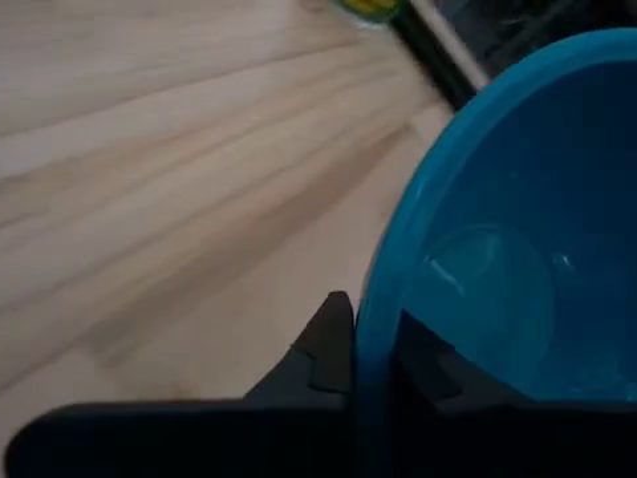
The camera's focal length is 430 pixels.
Depth comparison of the spot at x=157, y=154 and the blue bowl at x=567, y=239: the farther is the spot at x=157, y=154.
The distance between the lens and the spot at x=620, y=121 is 12.2 cm.
Depth comparison of the spot at x=248, y=112 and the spot at x=454, y=39: the farther is the spot at x=454, y=39.
The real-world distance between the blue bowl at x=567, y=239 and the spot at x=248, y=112 is approximately 29.2 cm.
The spot at x=394, y=40 is at a depth of 60.0 cm.
The spot at x=465, y=286 sits 12.9 cm from the camera.
